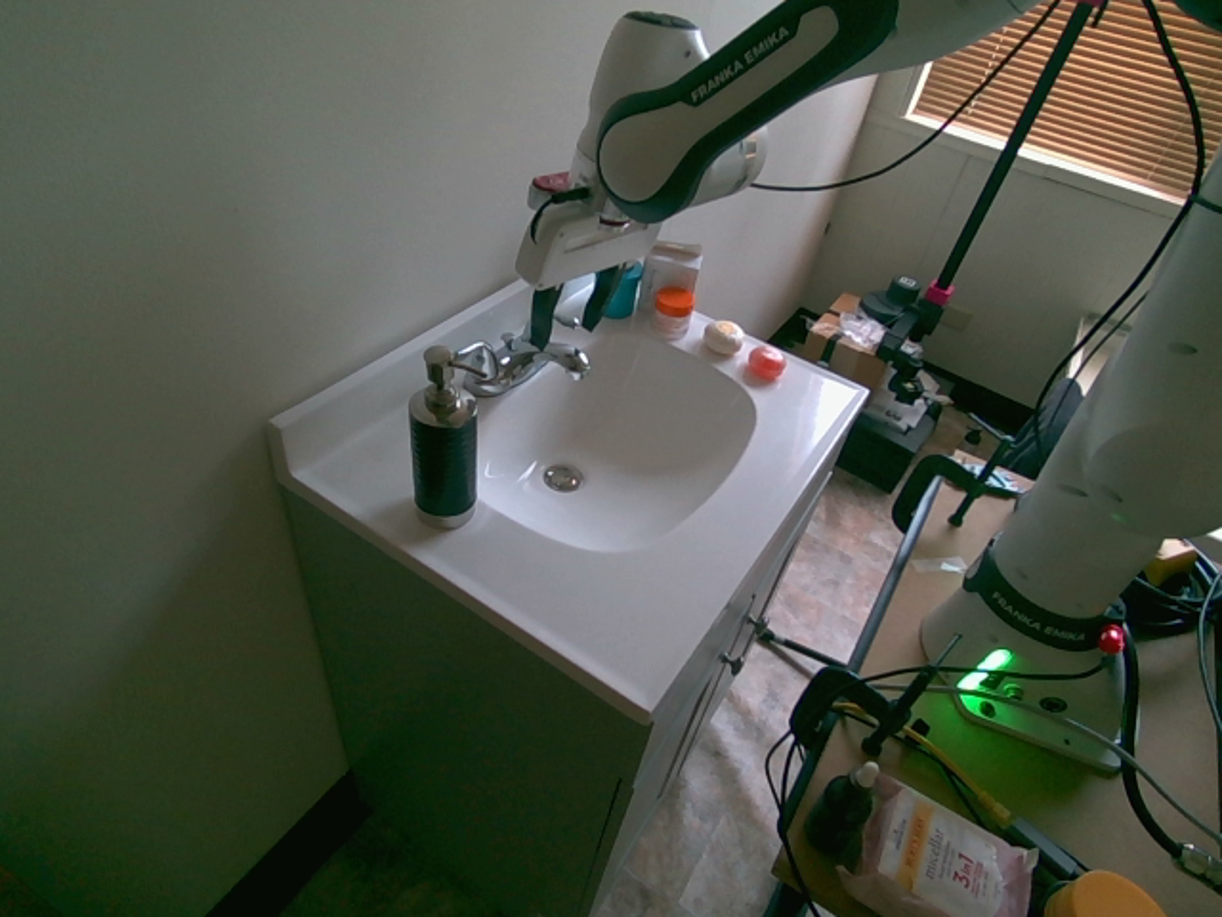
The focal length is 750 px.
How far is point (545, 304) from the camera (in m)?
0.824
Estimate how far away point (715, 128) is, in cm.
56.9
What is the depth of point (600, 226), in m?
0.781
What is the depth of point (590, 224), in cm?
76.5
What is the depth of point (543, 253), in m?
0.741
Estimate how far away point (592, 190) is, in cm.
74.3
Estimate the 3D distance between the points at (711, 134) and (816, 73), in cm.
8.5
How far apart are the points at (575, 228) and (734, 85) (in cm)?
23.9
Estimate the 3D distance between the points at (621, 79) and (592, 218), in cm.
13.3
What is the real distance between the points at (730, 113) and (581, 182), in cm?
22.1
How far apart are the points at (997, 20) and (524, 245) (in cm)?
43.2
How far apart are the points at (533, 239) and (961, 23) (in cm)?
39.8
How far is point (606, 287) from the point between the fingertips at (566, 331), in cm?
7.0
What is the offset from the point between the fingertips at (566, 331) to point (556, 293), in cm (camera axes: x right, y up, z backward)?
-0.5, 2.6, 8.7
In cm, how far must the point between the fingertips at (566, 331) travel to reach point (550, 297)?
9.3
